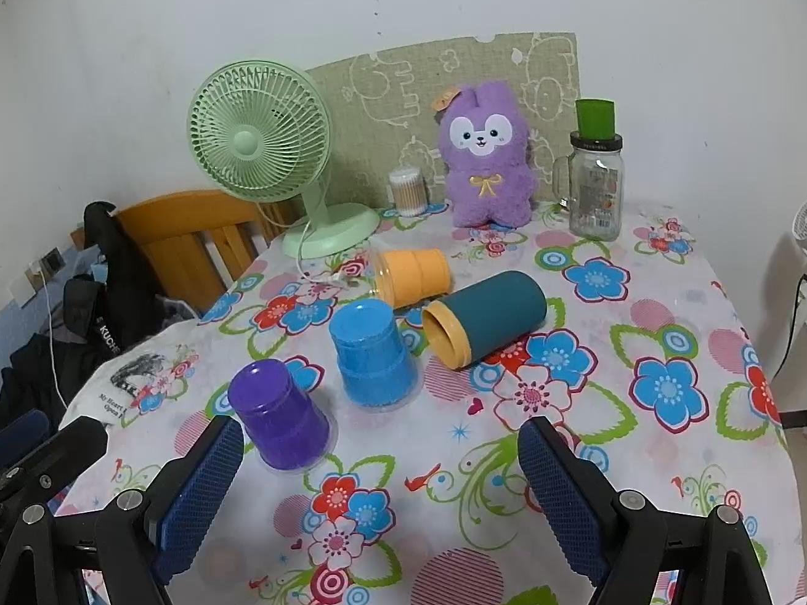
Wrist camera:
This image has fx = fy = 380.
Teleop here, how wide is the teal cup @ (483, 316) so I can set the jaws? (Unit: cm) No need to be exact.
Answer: My estimate is 6 centimeters.
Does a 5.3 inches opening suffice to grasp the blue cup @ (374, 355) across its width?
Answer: yes
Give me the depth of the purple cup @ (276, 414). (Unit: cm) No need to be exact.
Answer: It's 26 centimeters away.
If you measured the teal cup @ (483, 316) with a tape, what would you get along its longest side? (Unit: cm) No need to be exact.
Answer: 12 centimeters or so.
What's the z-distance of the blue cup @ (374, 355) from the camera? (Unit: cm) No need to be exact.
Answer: I'd say 29 centimeters.
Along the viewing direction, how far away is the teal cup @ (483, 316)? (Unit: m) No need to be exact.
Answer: The camera is 0.32 meters from the teal cup @ (483, 316).
